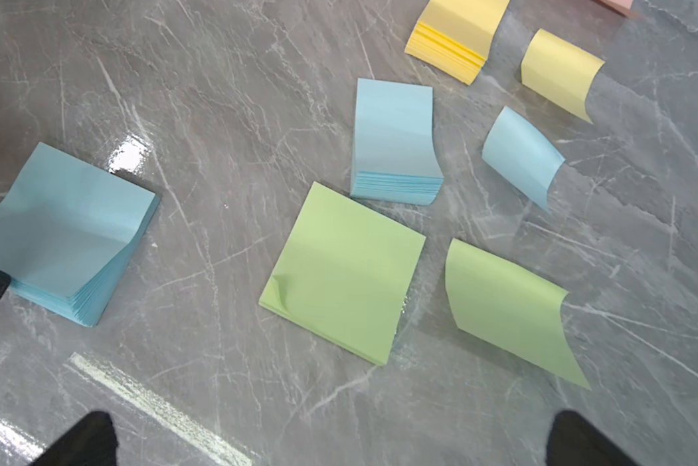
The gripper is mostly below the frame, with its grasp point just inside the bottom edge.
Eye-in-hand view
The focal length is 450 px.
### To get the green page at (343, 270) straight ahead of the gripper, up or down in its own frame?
down

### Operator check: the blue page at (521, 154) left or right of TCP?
right

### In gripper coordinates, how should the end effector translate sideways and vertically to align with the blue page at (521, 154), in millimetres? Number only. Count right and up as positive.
124, -32

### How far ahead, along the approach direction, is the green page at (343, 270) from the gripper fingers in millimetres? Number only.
150

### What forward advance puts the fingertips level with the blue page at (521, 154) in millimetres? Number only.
214

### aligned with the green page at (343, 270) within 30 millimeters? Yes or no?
no

